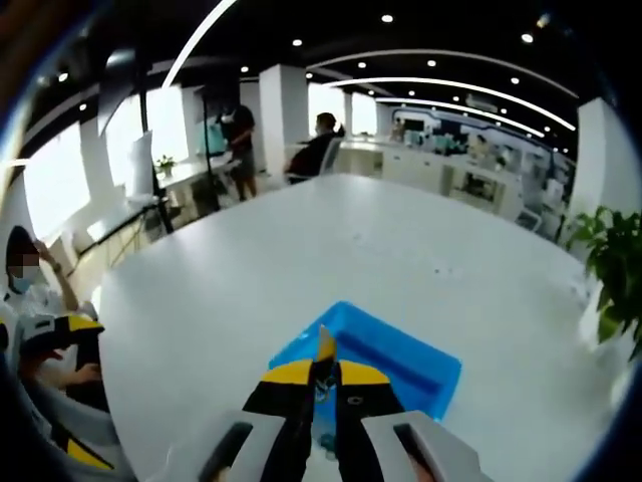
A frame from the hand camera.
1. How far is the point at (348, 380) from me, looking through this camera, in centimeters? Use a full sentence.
The z-distance from the camera to the point at (348, 380) is 7.9 centimeters.
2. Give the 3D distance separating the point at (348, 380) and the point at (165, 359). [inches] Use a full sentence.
In the real scene, the point at (348, 380) and the point at (165, 359) are separated by 11.5 inches, point to point.
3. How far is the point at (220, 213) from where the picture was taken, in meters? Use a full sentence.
The distance between the lens and the point at (220, 213) is 0.664 meters.
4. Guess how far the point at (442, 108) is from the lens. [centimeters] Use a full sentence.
The z-distance from the camera to the point at (442, 108) is 377.8 centimeters.
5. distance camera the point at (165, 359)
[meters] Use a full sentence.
The distance from the camera to the point at (165, 359) is 0.217 meters.
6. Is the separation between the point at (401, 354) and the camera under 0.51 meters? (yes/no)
yes
